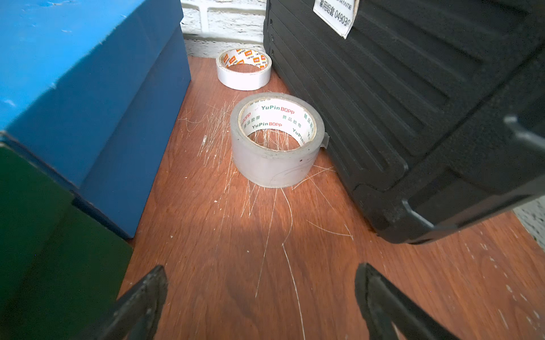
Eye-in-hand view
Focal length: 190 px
After mirroring the image left-to-right, is the black case seen at (424, 92) on the left or right side?
[a] right
[b] left
-> [b] left
Suppose the camera were aimed squarely at the blue shoebox seen at (80, 52). Which way, left or right, should it pan to center the white tape roll seen at (275, 169)?
[a] right
[b] left
-> [a] right
With left and right reversed by mistake, which of the blue shoebox seen at (80, 52) or the white tape roll seen at (275, 169) would be picked as 'the one on the right'?
[a] the blue shoebox
[b] the white tape roll
-> [a] the blue shoebox
Would the NumPy slice img[:, img.shape[1] // 2:] include the part of the black case seen at (424, 92)?
[a] yes
[b] no
-> [a] yes
